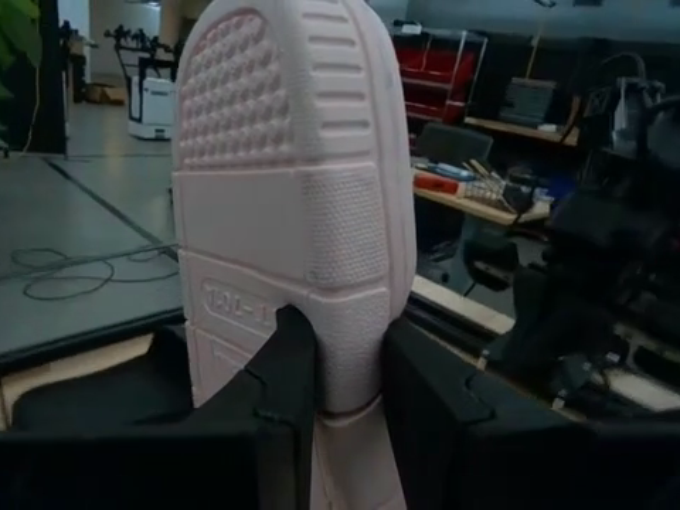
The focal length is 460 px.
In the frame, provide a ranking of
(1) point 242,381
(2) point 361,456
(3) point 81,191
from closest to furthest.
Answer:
1. (1) point 242,381
2. (2) point 361,456
3. (3) point 81,191

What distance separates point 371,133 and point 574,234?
302 mm

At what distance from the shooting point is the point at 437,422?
0.224 ft

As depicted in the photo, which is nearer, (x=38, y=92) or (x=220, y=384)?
(x=220, y=384)

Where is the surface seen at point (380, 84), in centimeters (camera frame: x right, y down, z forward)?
(0.8, -3.5, 9.5)

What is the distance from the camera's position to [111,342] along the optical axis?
1.804ft

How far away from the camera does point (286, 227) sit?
9.7 cm

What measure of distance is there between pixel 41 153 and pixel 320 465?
5.056 m

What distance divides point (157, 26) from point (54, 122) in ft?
7.368

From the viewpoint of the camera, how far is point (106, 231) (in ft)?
9.753

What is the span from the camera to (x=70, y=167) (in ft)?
13.436

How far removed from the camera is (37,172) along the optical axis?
3829mm

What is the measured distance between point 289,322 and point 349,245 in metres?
0.021

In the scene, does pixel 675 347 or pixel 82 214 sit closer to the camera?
pixel 675 347

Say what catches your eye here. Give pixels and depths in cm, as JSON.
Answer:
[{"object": "pink slide", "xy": [296, 213], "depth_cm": 9.4}]

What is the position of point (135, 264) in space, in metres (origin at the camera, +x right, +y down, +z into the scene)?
(-1.215, 0.055, 2.629)

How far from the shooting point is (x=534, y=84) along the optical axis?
4.675m

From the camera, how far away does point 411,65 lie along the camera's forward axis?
16.152ft
